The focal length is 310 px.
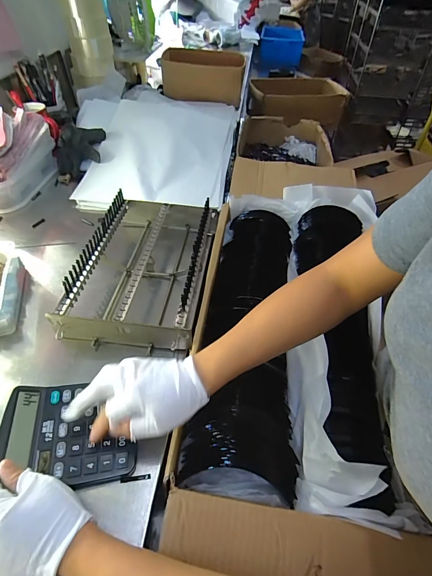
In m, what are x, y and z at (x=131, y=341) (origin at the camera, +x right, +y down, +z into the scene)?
(-0.127, 0.080, 0.471)

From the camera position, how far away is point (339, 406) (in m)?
0.43

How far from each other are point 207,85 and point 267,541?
1.29 metres

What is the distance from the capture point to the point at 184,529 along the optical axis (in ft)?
1.02

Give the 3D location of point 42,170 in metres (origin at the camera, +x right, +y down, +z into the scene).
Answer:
(-0.441, -0.299, 0.808)

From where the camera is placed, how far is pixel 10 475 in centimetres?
31.6

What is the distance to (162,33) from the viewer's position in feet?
6.08

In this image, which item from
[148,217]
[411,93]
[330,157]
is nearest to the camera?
[148,217]

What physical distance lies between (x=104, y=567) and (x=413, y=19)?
255.7 centimetres

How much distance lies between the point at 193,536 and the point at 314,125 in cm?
125.1

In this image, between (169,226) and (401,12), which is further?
(401,12)

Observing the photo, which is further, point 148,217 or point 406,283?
point 148,217

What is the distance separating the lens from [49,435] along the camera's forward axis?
36.6 centimetres

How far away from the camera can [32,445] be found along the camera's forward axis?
0.36 meters

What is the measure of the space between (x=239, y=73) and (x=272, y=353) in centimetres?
111.5

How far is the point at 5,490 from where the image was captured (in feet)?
0.98

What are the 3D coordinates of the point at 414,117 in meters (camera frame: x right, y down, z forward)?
(1.294, -1.110, 2.044)

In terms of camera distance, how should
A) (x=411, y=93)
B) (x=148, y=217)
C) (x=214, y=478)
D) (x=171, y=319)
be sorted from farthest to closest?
(x=411, y=93) → (x=148, y=217) → (x=171, y=319) → (x=214, y=478)

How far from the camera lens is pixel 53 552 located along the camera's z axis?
27.8 cm

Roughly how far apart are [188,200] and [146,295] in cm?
28.2

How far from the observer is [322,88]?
4.491 ft

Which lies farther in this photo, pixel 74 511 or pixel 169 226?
pixel 169 226

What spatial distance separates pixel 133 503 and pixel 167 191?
62.9 centimetres
